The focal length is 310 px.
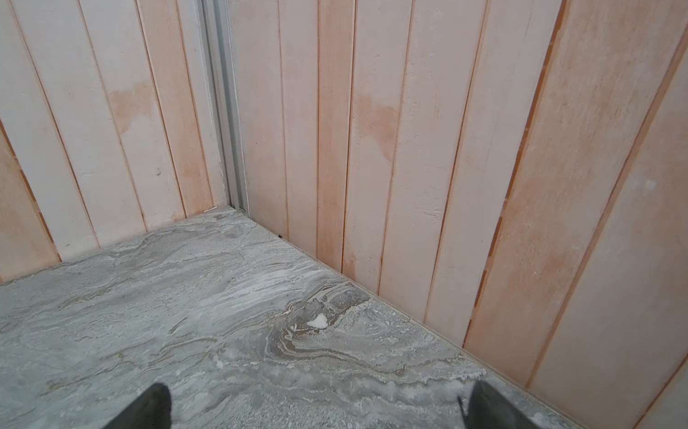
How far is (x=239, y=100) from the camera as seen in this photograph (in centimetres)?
50.5

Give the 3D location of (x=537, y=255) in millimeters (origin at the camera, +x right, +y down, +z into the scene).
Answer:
(166, 34, 280)

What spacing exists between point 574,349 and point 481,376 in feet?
0.271

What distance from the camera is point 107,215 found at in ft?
1.444

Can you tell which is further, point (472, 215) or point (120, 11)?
point (120, 11)

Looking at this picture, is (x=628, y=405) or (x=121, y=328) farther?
(x=121, y=328)

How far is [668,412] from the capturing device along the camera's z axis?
0.245m

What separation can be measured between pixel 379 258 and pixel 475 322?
0.422 ft

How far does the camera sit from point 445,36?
28.3 centimetres

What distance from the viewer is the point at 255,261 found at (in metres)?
0.400

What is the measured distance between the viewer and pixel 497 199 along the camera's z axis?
0.950 ft

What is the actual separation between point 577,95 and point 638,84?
0.030 metres

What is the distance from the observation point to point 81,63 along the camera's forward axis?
1.238 ft

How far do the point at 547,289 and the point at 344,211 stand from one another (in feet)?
0.780

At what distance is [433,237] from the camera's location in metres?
0.344

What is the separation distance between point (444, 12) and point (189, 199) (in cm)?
46.1

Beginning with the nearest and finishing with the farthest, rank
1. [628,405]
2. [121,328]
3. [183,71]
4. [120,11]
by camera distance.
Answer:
[628,405]
[121,328]
[120,11]
[183,71]

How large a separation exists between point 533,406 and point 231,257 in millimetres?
350

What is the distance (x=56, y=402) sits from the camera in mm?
225

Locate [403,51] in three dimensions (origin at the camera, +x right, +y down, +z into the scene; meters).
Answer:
(0.057, -0.149, 0.311)

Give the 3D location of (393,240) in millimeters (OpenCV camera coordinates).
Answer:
(58, 30, 382)

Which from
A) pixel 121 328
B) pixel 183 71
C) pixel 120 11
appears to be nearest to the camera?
pixel 121 328

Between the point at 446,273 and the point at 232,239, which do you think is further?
the point at 232,239
